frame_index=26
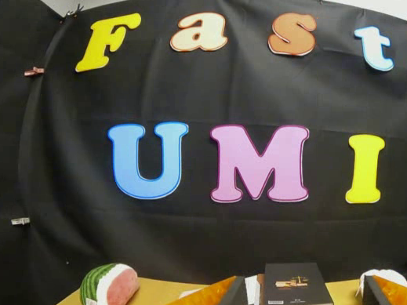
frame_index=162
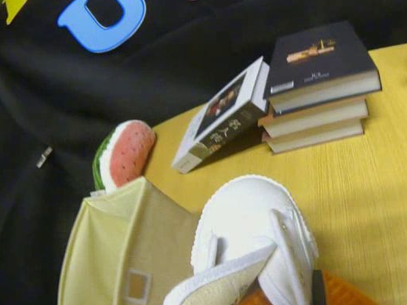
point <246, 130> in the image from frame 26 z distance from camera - 929 mm
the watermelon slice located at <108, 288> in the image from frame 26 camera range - 611 mm
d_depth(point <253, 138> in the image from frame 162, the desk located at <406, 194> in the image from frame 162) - 274 mm
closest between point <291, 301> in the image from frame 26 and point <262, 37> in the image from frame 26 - point <291, 301> in the image from frame 26
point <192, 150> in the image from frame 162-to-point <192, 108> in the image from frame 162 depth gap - 307 mm
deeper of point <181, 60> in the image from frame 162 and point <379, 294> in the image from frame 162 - point <181, 60> in the image from frame 162
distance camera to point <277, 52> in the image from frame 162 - 468 mm
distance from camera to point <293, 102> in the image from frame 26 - 917 mm
